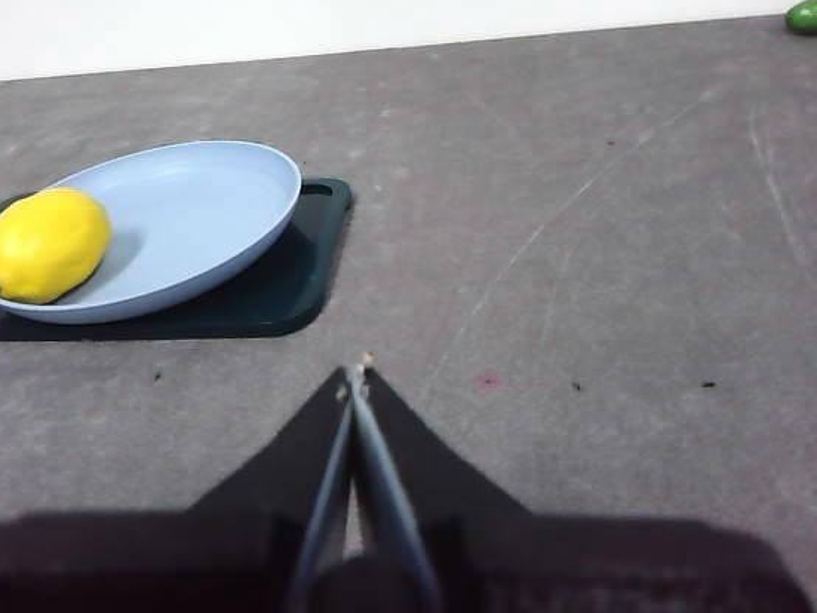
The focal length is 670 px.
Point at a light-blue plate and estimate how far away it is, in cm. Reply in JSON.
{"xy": [202, 205], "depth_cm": 44.9}
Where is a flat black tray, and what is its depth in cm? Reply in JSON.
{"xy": [300, 290], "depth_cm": 36.7}
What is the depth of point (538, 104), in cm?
56.0
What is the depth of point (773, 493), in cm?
23.8
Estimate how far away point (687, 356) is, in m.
0.298
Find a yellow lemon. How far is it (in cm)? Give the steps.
Location: (43, 242)
Edges: (14, 202), (69, 290)
Size in pixels = sqrt((69 - 14)^2 + (290 - 202)^2) = 104 px
Physical size: about 5.7 cm
Depth = focal length * physical size / size in pixels = 670 * 5.7 / 104 = 36.7 cm
